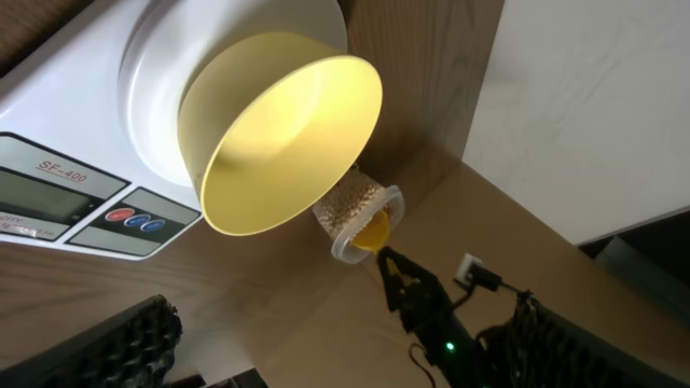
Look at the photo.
1. Using the camera on my hand, how far up or down is the pale yellow bowl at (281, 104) from where I point? Measure in metres. Reply in plain English.
Go 0.027 metres up.
2. how much further forward from the gripper tips to the white scale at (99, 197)
Measure in metres. Reply in plain English.
0.105 metres forward.
3. Would the gripper still be short of the pale yellow bowl after advancing 0.2 metres in the direction it points? Reply YES or NO.
NO
4. How far left or right should I steer the arm to line up with the white scale? Measure in metres. Reply in plain English.
Around 0.140 metres left.
5. lateral offset of the pale yellow bowl from the gripper fingers? Measure in metres. Reply in plain English.
0.040 metres left, roughly.
